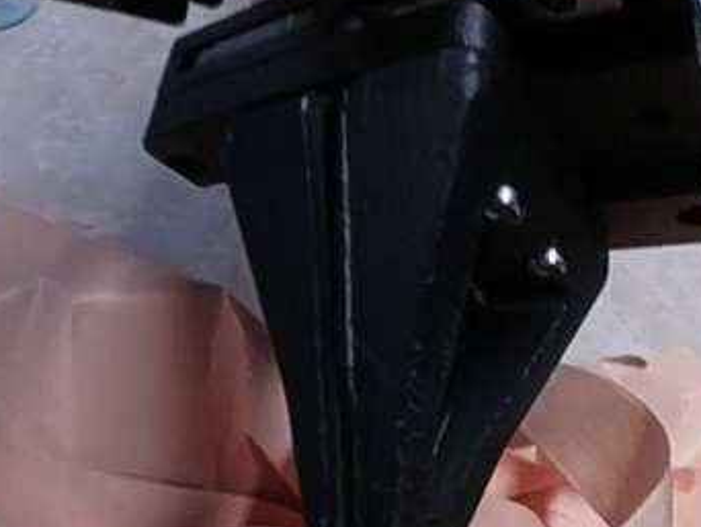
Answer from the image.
Q1. From the camera, how far is the surface at [232, 19]? Measure in inches.
A1. The surface at [232, 19] sits about 5.2 inches away.

Q2. Range to the surface at [242, 263]? Measure in inches.
A2. I'd estimate 11.7 inches.

Q3. how far the surface at [431, 160] from the surface at [677, 58]
Measure in inches.
A3. That's roughly 1.6 inches.

Q4. So which is further, the surface at [683, 11] or the surface at [476, 351]?
A4. The surface at [476, 351] is the more distant one.

